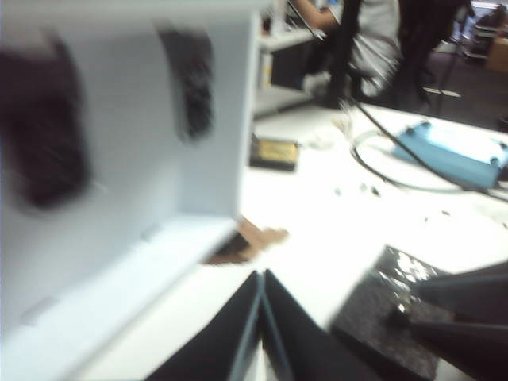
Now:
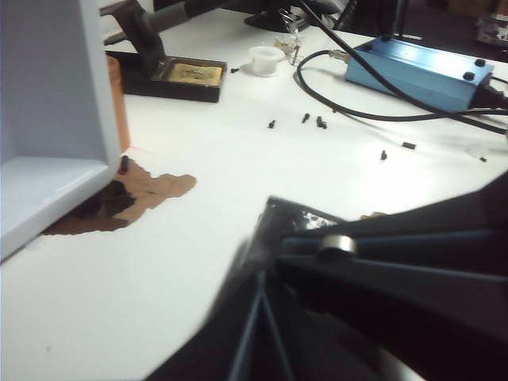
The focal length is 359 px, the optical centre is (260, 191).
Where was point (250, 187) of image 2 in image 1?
[327, 239]
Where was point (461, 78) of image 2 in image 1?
[488, 162]
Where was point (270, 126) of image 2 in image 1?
[336, 192]
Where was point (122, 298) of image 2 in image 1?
hidden
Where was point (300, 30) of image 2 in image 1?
[351, 110]
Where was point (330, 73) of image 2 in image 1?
[379, 148]
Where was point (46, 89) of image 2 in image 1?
[212, 172]
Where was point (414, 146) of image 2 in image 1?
[450, 213]
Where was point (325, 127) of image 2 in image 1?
[379, 194]
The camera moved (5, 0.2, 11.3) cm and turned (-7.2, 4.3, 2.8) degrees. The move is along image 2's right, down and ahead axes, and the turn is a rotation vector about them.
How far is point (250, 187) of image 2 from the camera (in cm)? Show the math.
Same point in image 1: (327, 239)
Lens distortion: small
With the camera's turn undone = (327, 239) rotated by (7.2, -4.3, -2.8) degrees = (300, 191)
Disparity in x = 300 - 250 = 50 px
Pixels from centre = 300 - 260 = 40 px
Depth = (focal length * move right - pixels from centre * move ahead) / disparity = (359 * 5 - 40 * 11.3) / 50 = (1795 - 452) / 50 = 1343 / 50 = 26.9 cm
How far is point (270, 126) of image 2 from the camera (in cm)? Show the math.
Same point in image 1: (336, 192)
Lens distortion: small
With the camera's turn undone = (336, 192) rotated by (7.2, -4.3, -2.8) degrees = (308, 144)
Disparity in x = 308 - 270 = 38 px
Pixels from centre = 308 - 260 = 48 px
Depth = (focal length * move right - pixels from centre * move ahead) / disparity = (359 * 5 - 48 * 11.3) / 38 = (1795 - 542.4) / 38 = 1252.6 / 38 = 33.0 cm
